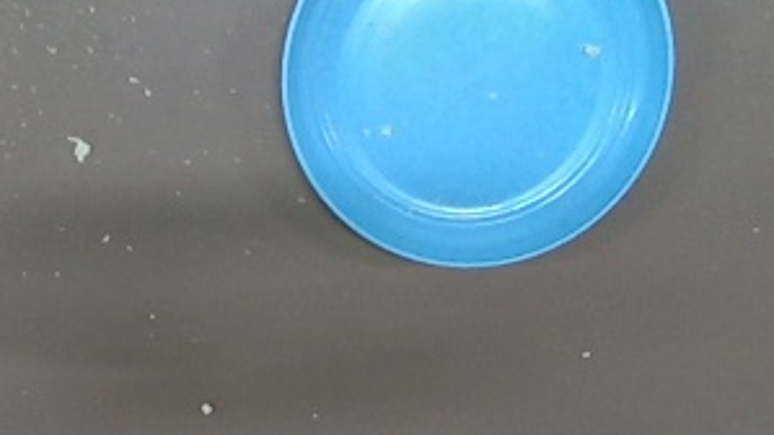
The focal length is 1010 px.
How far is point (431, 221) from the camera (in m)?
0.546
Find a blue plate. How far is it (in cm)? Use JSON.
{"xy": [480, 40], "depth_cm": 52.2}
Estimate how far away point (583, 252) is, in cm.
56.0
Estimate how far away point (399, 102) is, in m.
0.532
